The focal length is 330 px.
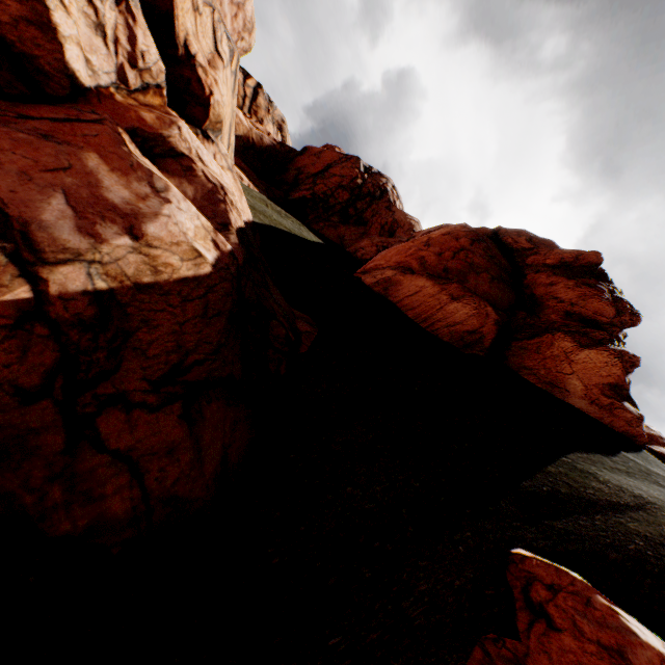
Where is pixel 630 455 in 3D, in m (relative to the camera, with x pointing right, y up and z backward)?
(8.41, -3.48, -9.40)

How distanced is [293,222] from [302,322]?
1432 centimetres

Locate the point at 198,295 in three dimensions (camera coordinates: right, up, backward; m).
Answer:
(-2.58, 0.71, -6.43)

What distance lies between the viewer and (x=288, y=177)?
3322cm

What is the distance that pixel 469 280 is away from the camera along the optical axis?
52.2 feet

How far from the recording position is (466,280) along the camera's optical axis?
15.9m

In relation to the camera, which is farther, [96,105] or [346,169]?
[346,169]

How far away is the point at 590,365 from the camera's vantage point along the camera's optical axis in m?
12.1

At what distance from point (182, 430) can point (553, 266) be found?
16.9 m

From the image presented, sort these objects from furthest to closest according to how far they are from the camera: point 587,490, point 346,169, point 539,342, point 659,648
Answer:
point 346,169
point 539,342
point 587,490
point 659,648

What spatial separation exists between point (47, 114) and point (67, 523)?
7.89 meters

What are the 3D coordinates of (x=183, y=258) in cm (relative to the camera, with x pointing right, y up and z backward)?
(-278, 138, -619)

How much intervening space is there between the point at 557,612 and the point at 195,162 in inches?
450

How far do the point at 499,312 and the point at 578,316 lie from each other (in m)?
3.07

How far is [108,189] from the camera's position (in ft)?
19.4

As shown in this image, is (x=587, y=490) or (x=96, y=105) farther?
(x=96, y=105)

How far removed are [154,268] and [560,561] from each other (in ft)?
27.7

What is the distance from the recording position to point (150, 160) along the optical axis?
313 inches

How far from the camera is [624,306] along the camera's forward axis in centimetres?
1432

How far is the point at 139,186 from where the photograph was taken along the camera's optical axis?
6344 millimetres

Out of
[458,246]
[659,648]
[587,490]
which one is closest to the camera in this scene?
[659,648]

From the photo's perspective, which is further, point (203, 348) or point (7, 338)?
point (203, 348)

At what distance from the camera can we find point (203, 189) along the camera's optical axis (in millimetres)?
8406
